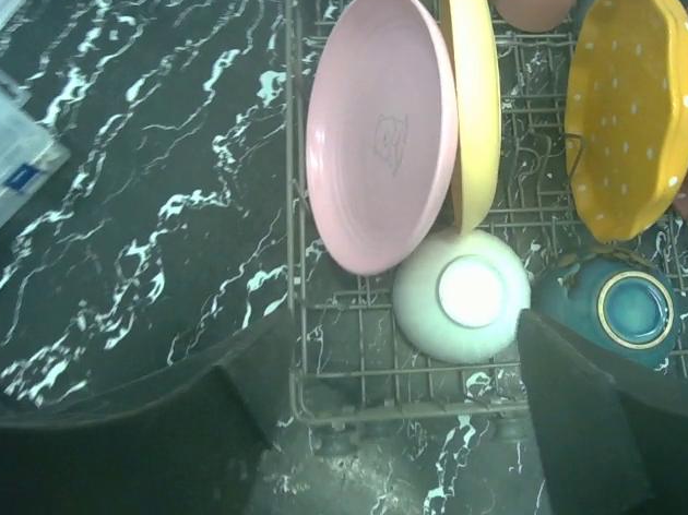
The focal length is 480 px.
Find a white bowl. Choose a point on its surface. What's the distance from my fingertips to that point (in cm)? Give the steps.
Where the fingertips would meet: at (405, 318), depth ≈ 14.9 cm
White bowl: at (461, 294), depth ≈ 35.6 cm
Forward = object depth - fingertip depth = 35.6 - 14.9 = 20.7 cm
Right of the fingertips ≈ 3.9 cm
Down from the fingertips ≈ 0.8 cm
Total distance = √(forward² + right² + down²) = √(20.7² + 3.9² + 0.8²) = 21.1 cm
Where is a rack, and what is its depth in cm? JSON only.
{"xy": [384, 408], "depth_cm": 40.6}
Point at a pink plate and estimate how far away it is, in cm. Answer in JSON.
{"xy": [382, 128], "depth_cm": 35.3}
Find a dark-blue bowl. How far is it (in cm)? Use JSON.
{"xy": [608, 301], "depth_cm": 36.0}
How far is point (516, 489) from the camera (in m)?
0.405
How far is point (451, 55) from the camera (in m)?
0.274
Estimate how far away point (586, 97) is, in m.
0.433
